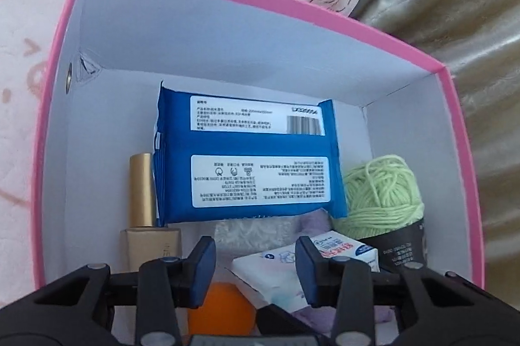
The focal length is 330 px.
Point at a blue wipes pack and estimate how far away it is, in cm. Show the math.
Pixel: (226, 157)
Edge pixels: (246, 99), (251, 217)
Size in the image = √((251 − 246)² + (217 − 99)²) = 118 px
Actual size ≈ 7.3 cm
Distance = focal length × actual size / size in the image = 330 × 7.3 / 118 = 20.4 cm
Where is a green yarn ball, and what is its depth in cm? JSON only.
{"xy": [382, 191], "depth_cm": 22.4}
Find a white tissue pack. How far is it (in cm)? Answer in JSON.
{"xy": [268, 279], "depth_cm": 15.6}
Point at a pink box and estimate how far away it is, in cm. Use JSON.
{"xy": [137, 24], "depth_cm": 17.6}
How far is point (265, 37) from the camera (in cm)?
20.6
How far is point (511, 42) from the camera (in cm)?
35.4
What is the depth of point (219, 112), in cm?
19.9
